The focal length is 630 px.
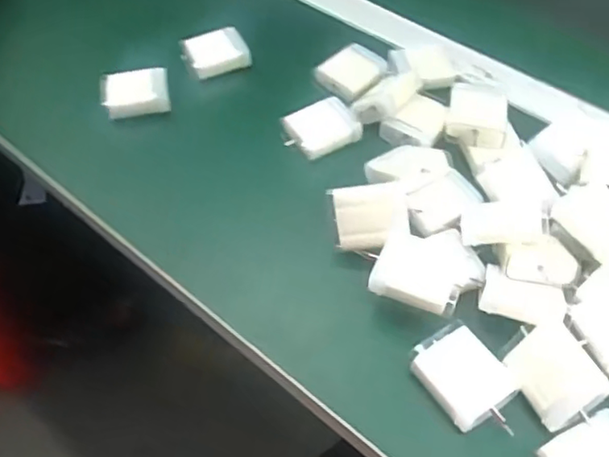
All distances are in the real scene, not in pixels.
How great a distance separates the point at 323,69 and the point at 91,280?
0.805 metres

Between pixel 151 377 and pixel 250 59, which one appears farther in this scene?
pixel 151 377

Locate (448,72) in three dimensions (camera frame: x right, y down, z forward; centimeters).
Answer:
(11.9, -12.8, 51.8)

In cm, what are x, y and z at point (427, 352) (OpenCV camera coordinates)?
(7.0, 7.0, 35.5)

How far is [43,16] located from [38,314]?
0.696 metres

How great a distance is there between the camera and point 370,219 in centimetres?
40.6

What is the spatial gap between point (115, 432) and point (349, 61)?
1016 mm

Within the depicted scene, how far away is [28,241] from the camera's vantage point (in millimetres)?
1050

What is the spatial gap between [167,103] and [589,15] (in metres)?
0.616

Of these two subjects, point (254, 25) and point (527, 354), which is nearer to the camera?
point (527, 354)

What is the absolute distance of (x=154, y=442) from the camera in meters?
1.311

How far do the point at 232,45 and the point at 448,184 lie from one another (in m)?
0.226

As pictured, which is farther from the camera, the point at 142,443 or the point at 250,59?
the point at 142,443

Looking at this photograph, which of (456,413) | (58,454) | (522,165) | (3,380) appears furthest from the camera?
(58,454)

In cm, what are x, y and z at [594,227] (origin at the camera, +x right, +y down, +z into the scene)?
(18.5, -0.1, 40.2)

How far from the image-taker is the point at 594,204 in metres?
0.407

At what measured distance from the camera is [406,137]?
1.562 ft

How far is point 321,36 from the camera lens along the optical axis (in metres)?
0.567

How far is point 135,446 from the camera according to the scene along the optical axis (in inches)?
50.84

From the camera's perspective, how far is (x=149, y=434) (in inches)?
51.26

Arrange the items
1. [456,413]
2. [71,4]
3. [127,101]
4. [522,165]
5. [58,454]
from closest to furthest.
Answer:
[456,413] → [522,165] → [127,101] → [71,4] → [58,454]

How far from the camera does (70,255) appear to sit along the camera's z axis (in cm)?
112.7

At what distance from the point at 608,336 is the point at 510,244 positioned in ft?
0.248
